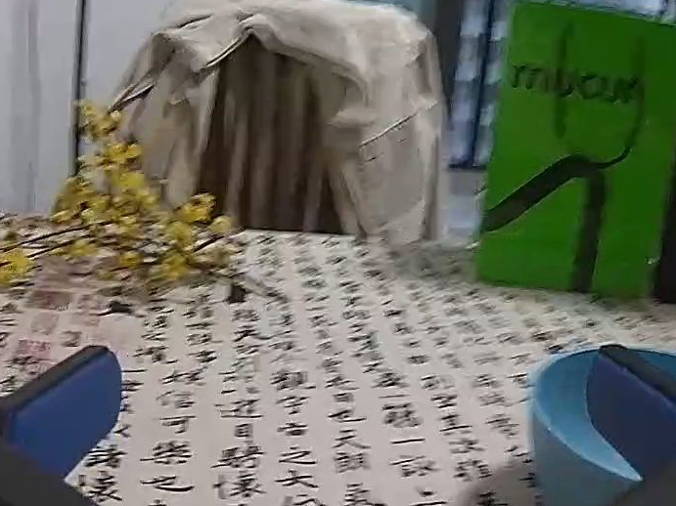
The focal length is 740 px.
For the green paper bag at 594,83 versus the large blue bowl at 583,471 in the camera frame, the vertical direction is up.
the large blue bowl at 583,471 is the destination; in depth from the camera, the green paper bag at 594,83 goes closer
